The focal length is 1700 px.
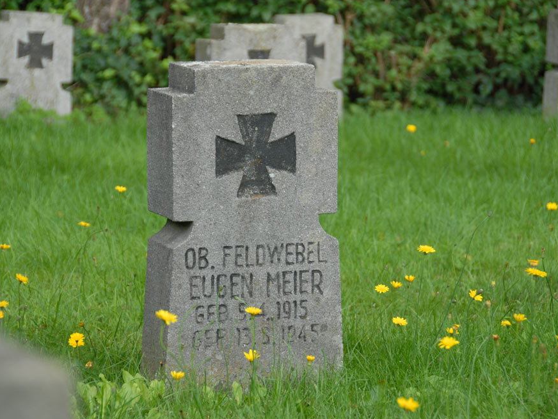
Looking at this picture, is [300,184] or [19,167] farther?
[19,167]

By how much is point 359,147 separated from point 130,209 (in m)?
4.39

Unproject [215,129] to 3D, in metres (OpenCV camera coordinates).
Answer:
(-0.20, -0.25, 5.36)

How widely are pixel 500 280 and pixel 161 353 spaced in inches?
105

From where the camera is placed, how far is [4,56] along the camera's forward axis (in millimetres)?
14858

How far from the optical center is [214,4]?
17.5 metres

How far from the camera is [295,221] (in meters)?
5.66

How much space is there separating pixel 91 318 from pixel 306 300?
3.77 ft

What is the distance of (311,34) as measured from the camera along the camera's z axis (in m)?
15.9

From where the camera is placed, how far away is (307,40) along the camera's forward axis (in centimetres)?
1589

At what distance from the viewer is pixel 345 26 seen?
18004mm

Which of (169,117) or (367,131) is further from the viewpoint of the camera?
(367,131)

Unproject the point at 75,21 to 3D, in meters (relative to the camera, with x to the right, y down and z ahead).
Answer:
(-2.02, -1.86, 16.85)

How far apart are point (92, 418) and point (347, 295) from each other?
9.48ft

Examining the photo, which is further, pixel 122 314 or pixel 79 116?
pixel 79 116

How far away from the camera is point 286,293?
18.7 feet

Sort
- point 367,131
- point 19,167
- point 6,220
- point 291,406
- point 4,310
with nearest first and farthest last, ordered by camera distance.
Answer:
point 291,406
point 4,310
point 6,220
point 19,167
point 367,131

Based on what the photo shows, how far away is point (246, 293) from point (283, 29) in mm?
8866

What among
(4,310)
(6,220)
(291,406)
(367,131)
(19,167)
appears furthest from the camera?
(367,131)

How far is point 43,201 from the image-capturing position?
9710 millimetres

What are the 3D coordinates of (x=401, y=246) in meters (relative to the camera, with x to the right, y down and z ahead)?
(0.62, 0.19, 8.61)

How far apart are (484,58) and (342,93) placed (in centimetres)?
202

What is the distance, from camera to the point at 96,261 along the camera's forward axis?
7.79 m
